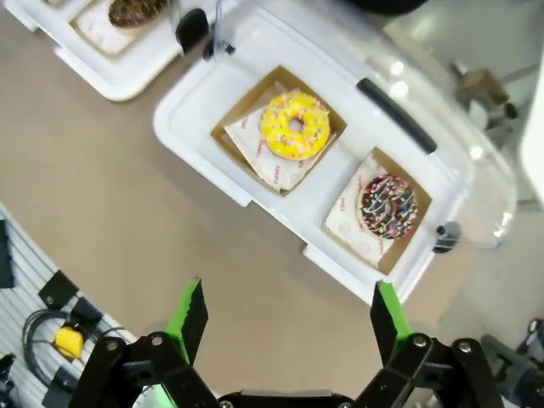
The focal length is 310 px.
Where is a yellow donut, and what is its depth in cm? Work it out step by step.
Position in the image: (293, 144)
Edges: (271, 101), (319, 149)
Size in the image = sqrt((319 - 271)^2 + (149 - 101)^2) = 68 px
Physical size ≈ 9.2 cm
Depth = focal length * physical size / size in the image = 310 * 9.2 / 68 = 41.9 cm
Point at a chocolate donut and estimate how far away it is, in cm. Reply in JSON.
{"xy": [388, 201], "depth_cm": 41.9}
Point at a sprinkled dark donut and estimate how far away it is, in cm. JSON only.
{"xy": [127, 13], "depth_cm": 35.5}
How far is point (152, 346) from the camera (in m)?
0.09
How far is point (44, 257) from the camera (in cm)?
50.3
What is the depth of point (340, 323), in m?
0.45
